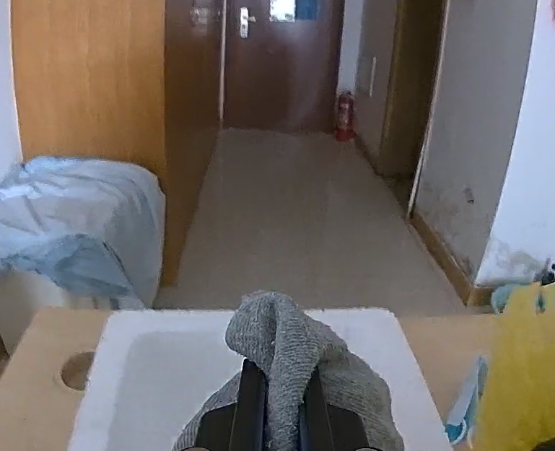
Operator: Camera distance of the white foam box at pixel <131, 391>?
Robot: 8.4 in
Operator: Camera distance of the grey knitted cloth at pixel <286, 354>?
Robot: 4.2 in
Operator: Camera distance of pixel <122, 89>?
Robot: 56.5 in
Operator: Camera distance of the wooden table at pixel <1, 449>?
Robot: 12.1 in
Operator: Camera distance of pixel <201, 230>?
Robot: 89.5 in
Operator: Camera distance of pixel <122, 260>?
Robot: 49.0 in
